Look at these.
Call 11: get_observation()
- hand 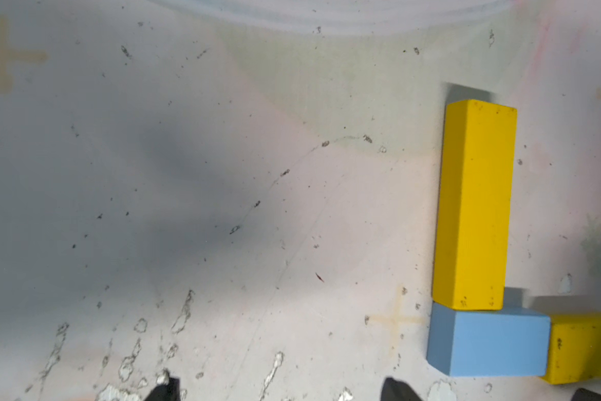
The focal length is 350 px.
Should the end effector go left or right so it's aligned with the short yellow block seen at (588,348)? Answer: right
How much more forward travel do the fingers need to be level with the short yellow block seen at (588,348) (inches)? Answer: 2.5
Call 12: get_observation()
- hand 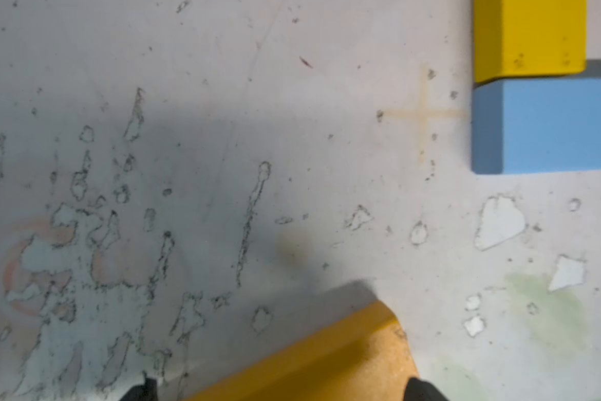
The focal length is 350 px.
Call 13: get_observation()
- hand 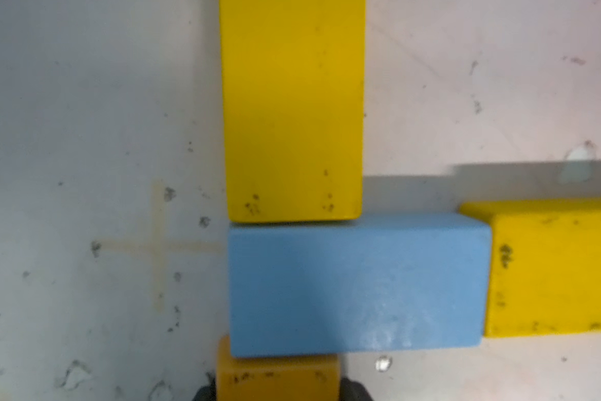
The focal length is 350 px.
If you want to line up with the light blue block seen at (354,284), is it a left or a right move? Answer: right
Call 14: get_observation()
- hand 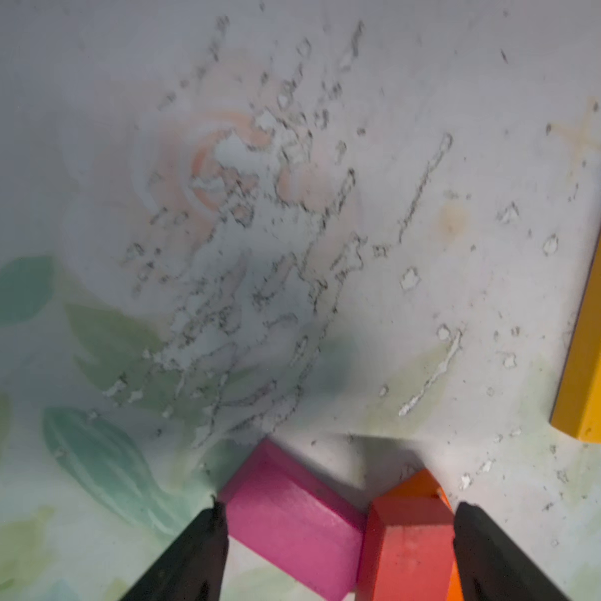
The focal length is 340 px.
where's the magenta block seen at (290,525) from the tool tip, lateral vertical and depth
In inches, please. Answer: 0.7 left / 1.1 down / 0.5 forward
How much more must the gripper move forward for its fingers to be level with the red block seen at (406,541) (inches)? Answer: 0.4
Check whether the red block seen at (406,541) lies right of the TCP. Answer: yes
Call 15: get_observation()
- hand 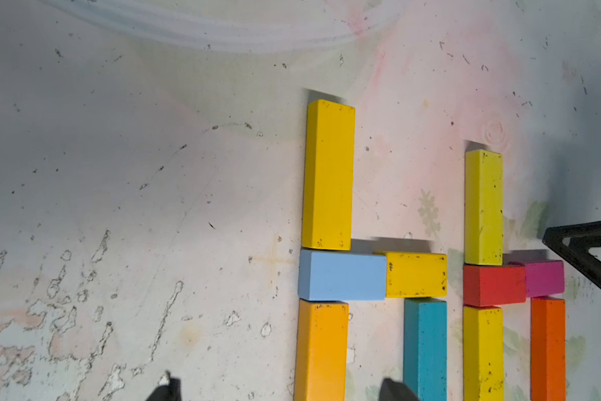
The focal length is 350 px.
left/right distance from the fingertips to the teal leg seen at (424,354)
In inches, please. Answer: 4.0 right
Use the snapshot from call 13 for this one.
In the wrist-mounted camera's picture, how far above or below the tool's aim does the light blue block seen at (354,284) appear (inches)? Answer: 1.5 up
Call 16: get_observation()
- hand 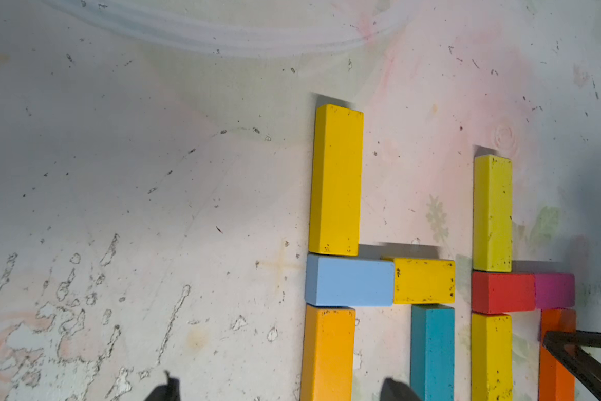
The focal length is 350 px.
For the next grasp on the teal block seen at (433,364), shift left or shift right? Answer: right
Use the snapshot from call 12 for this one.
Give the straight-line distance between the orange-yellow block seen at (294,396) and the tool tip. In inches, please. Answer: 0.9
